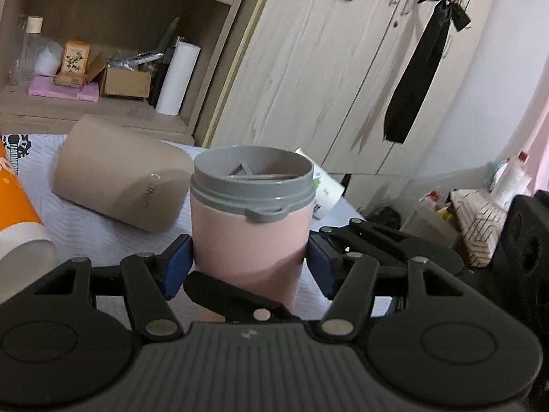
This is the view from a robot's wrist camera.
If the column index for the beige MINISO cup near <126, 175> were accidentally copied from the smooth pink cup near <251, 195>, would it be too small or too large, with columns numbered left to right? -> too large
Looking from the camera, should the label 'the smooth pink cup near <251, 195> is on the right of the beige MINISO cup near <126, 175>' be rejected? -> no
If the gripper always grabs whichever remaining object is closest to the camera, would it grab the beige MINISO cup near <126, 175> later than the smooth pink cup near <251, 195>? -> yes
